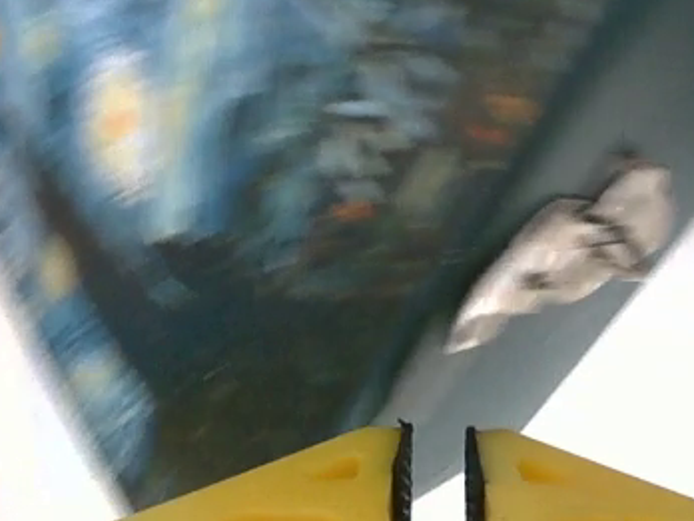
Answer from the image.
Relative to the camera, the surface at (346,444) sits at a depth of 9 cm.
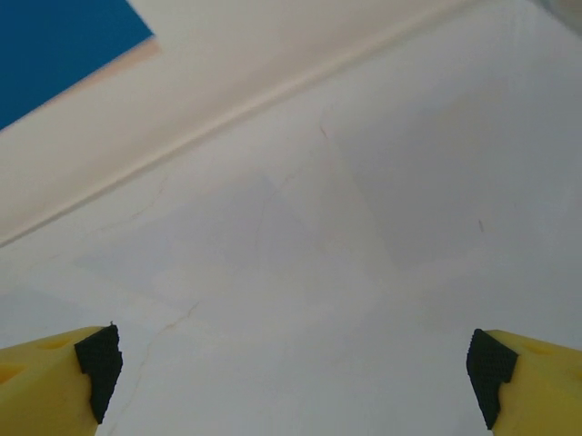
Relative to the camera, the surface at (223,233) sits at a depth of 37 cm.
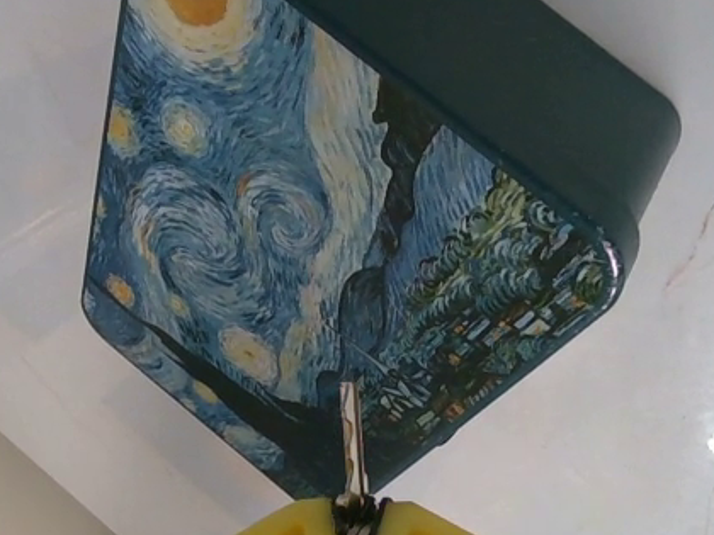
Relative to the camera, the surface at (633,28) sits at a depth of 17 cm.
